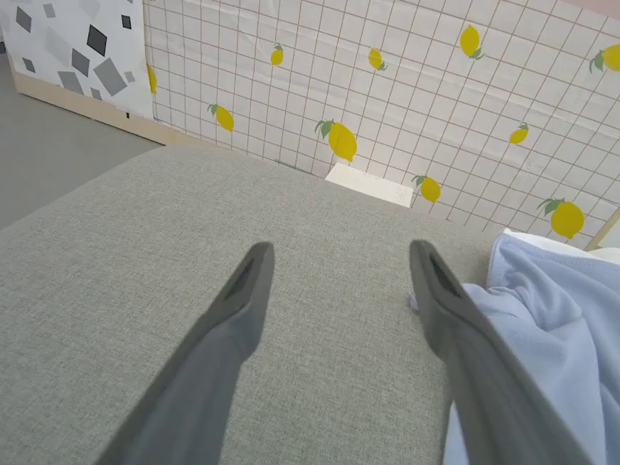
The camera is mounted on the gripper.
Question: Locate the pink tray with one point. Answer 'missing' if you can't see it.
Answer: missing

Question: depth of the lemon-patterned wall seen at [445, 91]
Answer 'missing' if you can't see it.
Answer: 74.0 centimeters.

